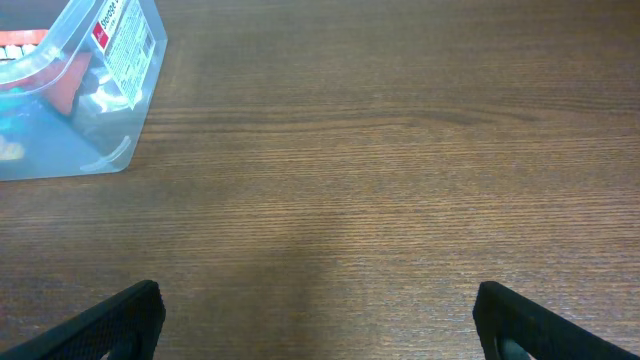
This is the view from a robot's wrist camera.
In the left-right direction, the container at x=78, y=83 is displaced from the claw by 14.2 cm left.
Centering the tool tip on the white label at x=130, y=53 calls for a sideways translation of 14.0 cm left.
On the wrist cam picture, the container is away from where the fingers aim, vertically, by 4.4 cm up.
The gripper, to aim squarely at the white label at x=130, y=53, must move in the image up.
